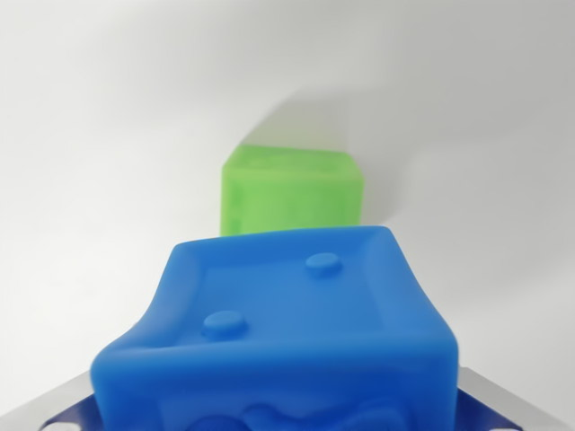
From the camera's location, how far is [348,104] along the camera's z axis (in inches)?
8.37

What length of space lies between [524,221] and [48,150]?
235 millimetres

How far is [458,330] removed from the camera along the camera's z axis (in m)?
0.25

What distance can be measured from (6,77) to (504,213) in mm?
245

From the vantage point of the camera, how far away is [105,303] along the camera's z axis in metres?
0.24

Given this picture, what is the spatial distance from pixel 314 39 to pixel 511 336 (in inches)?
7.30

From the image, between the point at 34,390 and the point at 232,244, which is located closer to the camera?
the point at 232,244

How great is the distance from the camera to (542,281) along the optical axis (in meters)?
0.24

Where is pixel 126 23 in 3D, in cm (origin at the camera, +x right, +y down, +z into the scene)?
(-7.5, -8.6, 20.3)

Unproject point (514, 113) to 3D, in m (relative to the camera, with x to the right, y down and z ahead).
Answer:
(0.102, -0.048, 0.214)

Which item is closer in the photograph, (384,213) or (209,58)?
(209,58)

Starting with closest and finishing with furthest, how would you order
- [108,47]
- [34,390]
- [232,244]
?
[232,244] < [108,47] < [34,390]

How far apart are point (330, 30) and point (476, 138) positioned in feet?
0.28

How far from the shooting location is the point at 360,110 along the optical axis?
0.21 m

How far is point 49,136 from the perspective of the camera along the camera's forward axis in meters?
0.22

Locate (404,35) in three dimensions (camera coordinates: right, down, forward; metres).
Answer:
(0.049, -0.081, 0.204)

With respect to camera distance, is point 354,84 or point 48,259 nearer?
point 354,84

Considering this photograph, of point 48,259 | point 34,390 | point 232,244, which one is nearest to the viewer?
point 232,244

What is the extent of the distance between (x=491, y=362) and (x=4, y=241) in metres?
0.27

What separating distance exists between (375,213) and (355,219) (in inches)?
2.16

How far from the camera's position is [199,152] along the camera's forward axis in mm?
219

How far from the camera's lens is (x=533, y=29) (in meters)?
0.20

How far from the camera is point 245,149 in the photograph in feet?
0.69
